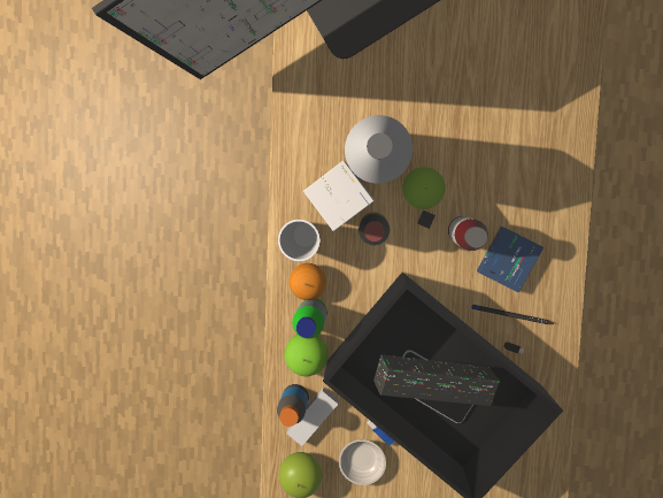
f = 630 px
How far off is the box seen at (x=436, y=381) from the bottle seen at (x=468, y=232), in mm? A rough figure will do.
Straight line: 228 millimetres.

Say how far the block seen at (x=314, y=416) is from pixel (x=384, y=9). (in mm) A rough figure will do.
About 686 millimetres, straight-line.

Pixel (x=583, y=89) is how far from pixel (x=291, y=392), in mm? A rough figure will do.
Roughly 683 millimetres.

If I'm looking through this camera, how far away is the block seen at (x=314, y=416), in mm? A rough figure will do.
It's roughly 1079 millimetres from the lens.

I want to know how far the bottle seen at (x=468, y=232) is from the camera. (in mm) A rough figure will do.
It's roughly 920 millimetres from the lens.

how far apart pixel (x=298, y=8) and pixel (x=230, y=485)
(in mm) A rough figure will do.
Around 1471 millimetres.

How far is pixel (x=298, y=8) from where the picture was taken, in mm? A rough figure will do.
About 919 millimetres.

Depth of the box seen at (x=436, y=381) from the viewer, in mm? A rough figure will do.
I'd say 955 millimetres.

